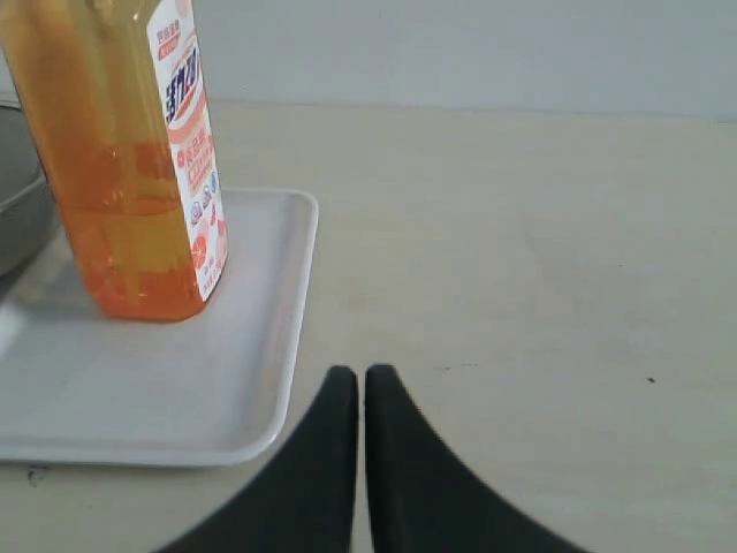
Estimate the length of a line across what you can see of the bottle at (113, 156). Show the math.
True size ~ 9.5 cm
Edges: (45, 167), (212, 141)
Size in pixels = sqrt((212 - 45)**2 + (167 - 141)**2) = 169 px
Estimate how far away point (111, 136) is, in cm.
29.4
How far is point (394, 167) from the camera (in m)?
0.554
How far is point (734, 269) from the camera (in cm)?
43.2
